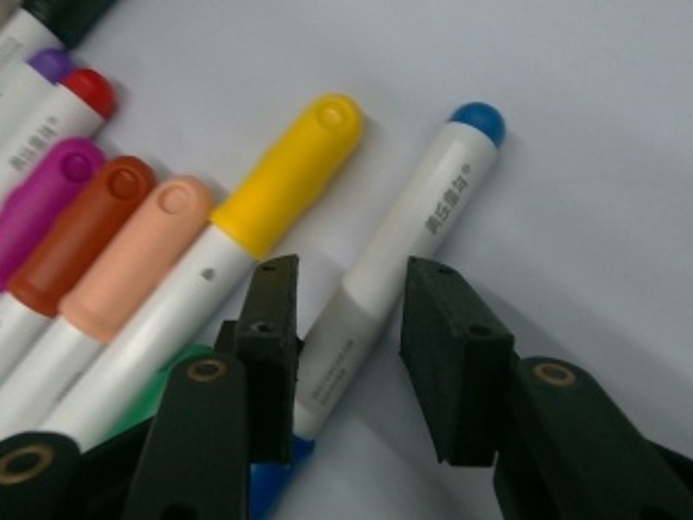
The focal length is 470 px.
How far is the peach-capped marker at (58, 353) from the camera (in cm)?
11.8
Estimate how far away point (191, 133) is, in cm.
13.6
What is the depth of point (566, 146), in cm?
11.8
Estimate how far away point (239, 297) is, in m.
0.120
